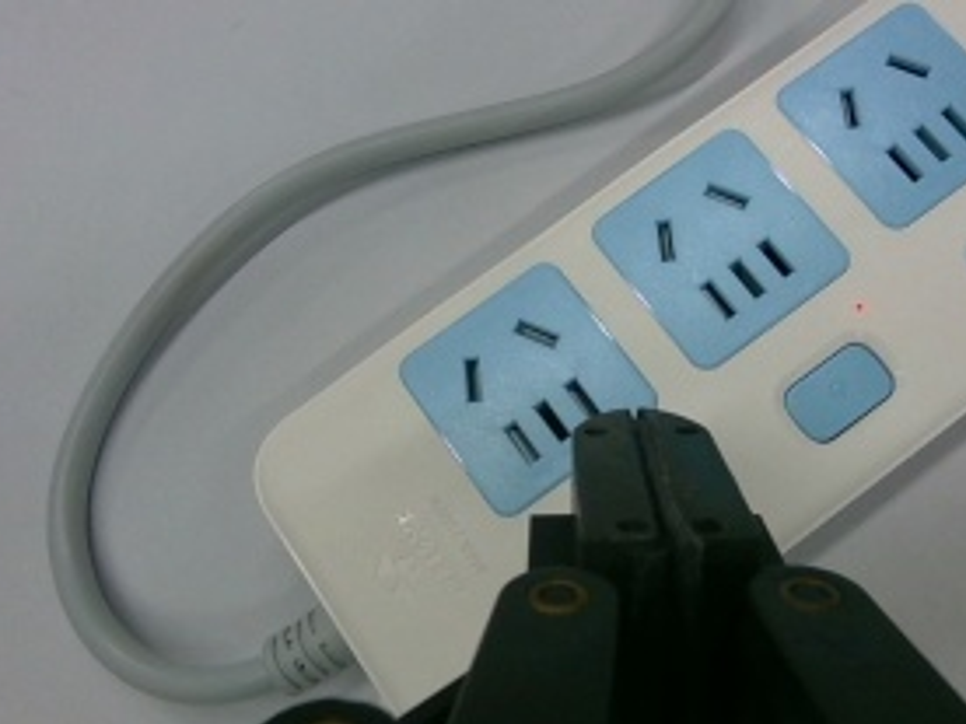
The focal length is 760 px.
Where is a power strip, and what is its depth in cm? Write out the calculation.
Location: (953, 351)
Opposite edges: (607, 188), (837, 509)
Size in the image = √((837 − 607)² + (509 − 188)²) = 395 px
True size ≈ 7.0 cm
Distance = focal length × true size / size in the image = 760 × 7.0 / 395 = 13.5 cm
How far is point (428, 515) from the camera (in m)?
0.13
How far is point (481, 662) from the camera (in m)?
0.06
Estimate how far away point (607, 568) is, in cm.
7.6
